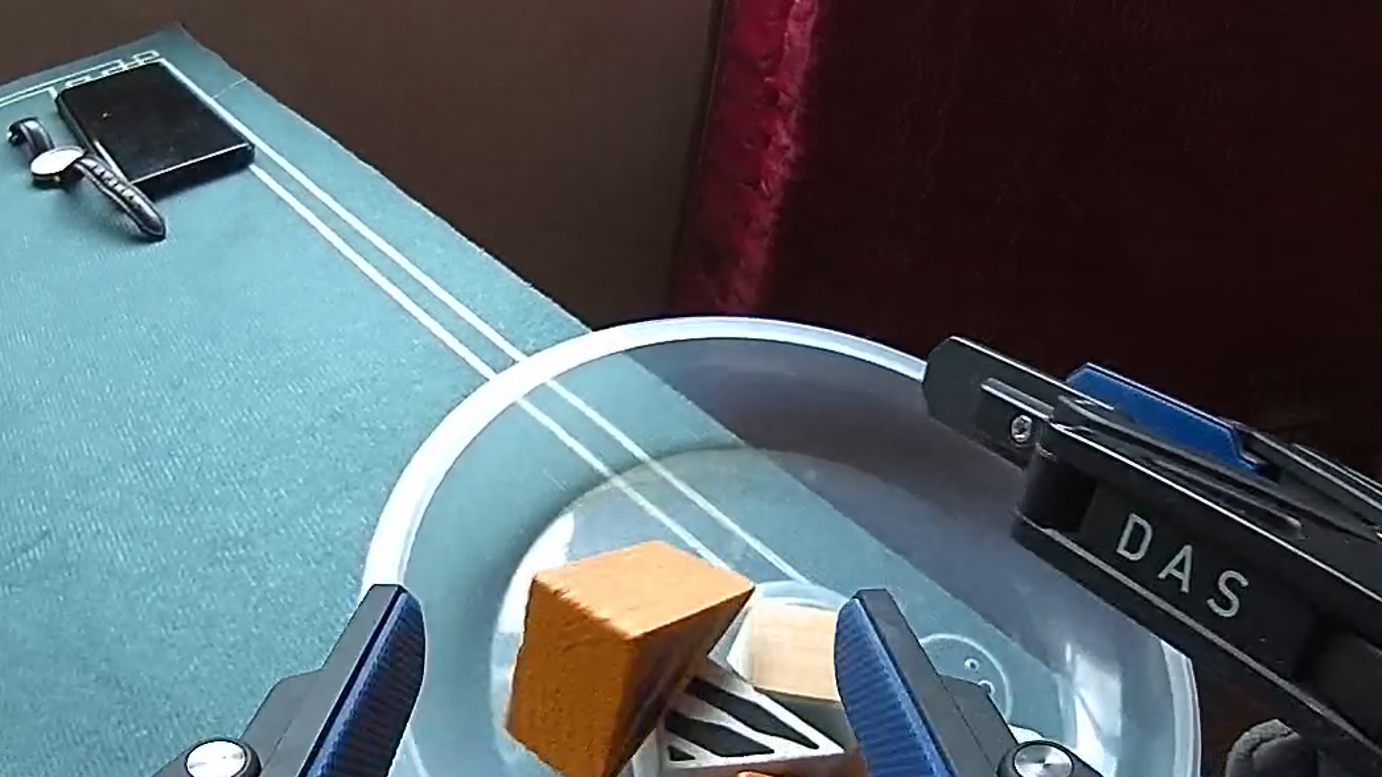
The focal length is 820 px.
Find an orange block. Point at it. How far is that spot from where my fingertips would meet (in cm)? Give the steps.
Where the fingertips would meet: at (621, 599), depth ≈ 13.1 cm
Orange block: at (618, 627), depth ≈ 13.5 cm
Ahead = object depth - fingertip depth = 13.5 - 13.1 = 0.4 cm
Right of the fingertips ≈ 0.0 cm
Down from the fingertips ≈ 0.6 cm
Distance = √(ahead² + right² + down²) = √(0.4² + 0.0² + 0.6²) = 0.7 cm
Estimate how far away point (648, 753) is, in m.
0.165
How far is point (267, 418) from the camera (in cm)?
24.8
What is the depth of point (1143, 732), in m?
0.181
